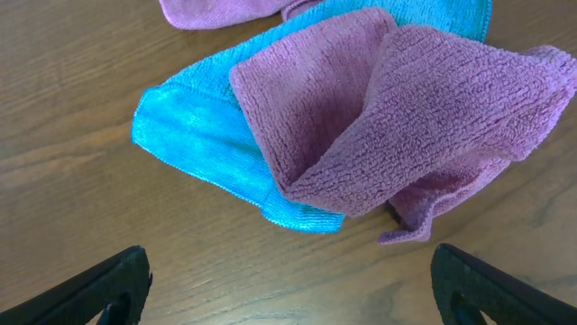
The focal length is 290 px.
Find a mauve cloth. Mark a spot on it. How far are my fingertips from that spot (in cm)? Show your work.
Where the fingertips would meet: at (285, 268), depth ≈ 9.5 cm
Mauve cloth: at (398, 121), depth ≈ 14.4 cm
Forward = object depth − fingertip depth = 14.4 − 9.5 = 4.9 cm
Right of the fingertips ≈ 5.6 cm
Down from the fingertips ≈ -5.4 cm
Straight-line distance = √(forward² + right² + down²) = √(4.9² + 5.6² + (-5.4)²) = 9.2 cm
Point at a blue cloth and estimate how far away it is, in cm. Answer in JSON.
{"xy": [191, 130], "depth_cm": 24.2}
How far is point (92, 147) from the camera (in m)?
0.258
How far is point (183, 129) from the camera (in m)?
0.243
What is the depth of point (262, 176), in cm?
22.5
